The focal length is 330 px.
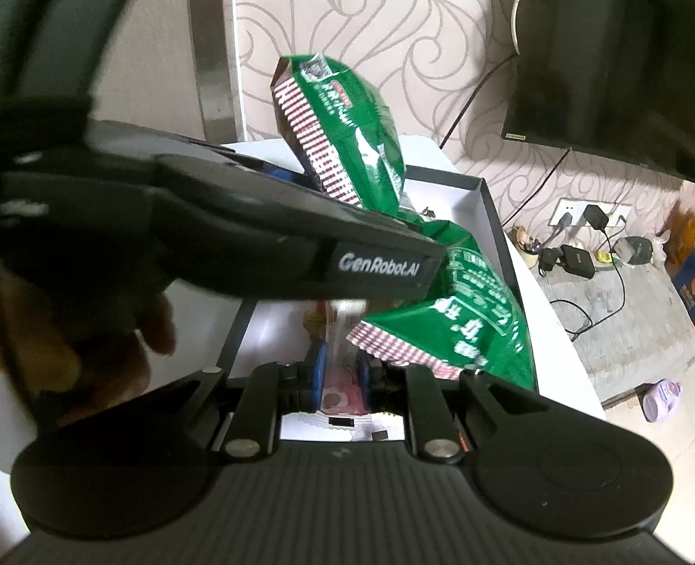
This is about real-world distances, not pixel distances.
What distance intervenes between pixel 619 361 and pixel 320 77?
0.87 m

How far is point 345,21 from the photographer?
0.40 metres

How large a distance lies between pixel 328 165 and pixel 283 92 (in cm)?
4.1

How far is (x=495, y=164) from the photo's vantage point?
0.63 meters

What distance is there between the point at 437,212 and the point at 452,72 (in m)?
0.34

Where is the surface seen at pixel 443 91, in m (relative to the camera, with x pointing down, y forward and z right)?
(-0.332, 0.507, 0.170)

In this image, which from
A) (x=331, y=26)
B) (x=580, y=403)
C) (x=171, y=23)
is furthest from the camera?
(x=331, y=26)

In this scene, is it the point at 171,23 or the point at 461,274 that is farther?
the point at 171,23

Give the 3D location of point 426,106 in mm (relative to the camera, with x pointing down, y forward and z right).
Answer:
(-309, 528, 141)

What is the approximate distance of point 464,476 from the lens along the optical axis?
4.8 centimetres

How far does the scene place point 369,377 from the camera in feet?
0.33

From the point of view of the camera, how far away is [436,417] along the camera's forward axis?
0.223ft

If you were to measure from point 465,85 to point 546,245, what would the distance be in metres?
0.54

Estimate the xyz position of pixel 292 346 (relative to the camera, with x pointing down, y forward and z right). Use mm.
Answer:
(41, 209, -35)

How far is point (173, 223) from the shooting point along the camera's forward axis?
0.05 m

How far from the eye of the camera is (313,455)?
0.06m

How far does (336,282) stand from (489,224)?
0.780 feet

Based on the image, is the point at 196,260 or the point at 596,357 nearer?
the point at 196,260

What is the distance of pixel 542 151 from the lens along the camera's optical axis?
0.60 metres

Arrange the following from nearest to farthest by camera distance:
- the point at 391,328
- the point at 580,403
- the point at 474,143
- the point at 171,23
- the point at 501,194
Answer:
the point at 391,328 < the point at 580,403 < the point at 171,23 < the point at 474,143 < the point at 501,194

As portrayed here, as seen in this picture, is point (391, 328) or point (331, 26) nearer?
point (391, 328)

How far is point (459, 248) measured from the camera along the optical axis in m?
0.15
